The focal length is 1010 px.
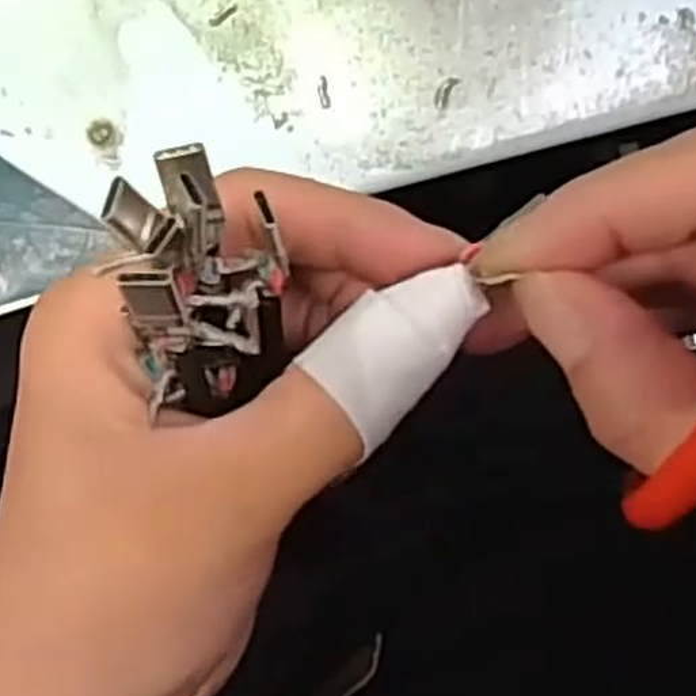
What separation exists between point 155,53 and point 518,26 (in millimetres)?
87

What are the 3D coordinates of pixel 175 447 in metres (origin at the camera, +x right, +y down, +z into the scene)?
(-0.028, 0.016, 0.172)

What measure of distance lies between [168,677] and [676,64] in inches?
6.28

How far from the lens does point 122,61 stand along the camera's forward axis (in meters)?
0.240

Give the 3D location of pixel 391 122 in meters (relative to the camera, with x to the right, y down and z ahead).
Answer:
(0.010, -0.052, 0.230)

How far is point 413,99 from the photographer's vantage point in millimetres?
228

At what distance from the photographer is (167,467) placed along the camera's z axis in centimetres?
17.1

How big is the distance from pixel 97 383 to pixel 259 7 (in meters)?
0.105

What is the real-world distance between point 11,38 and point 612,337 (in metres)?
0.168

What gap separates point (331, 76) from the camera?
0.231m

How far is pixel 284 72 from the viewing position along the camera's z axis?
233 millimetres

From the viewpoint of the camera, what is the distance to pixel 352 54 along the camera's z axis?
0.229 meters

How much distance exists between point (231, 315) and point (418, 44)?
93mm

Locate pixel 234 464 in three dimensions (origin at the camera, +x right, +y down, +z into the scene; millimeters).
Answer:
(-18, 18, 170)

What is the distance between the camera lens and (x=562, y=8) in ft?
0.719

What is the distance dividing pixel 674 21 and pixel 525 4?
33 millimetres

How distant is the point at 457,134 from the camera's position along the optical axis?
22.8cm

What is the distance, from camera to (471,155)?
228 millimetres
